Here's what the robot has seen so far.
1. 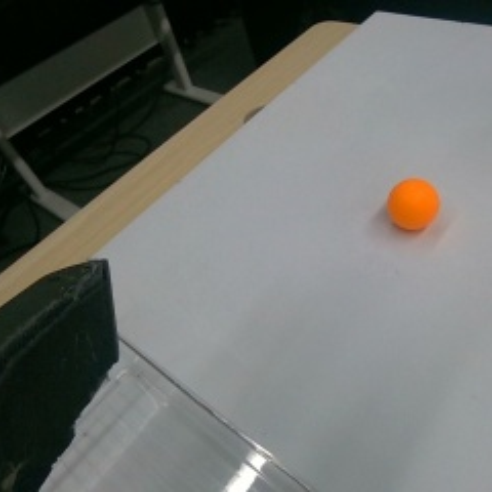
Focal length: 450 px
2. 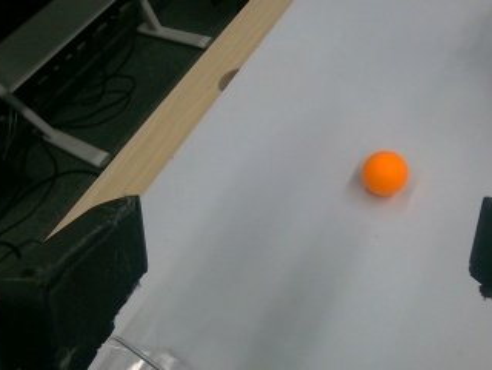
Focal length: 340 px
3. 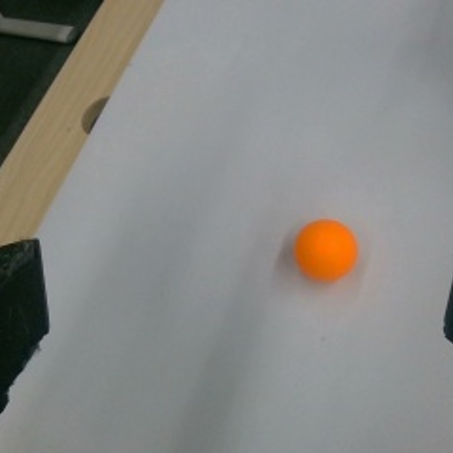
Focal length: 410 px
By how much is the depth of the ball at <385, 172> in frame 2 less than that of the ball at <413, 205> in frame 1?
0.048 meters
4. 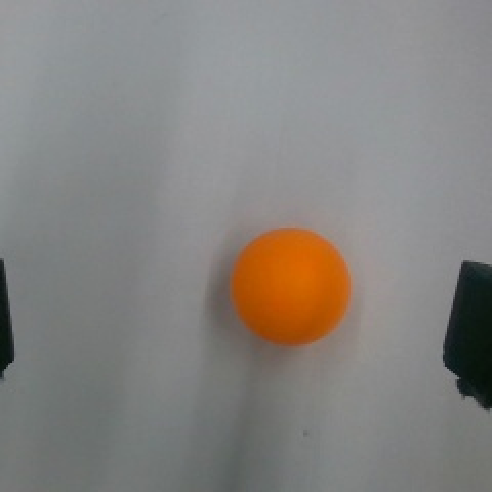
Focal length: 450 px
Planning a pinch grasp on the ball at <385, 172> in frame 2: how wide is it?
0.041 meters
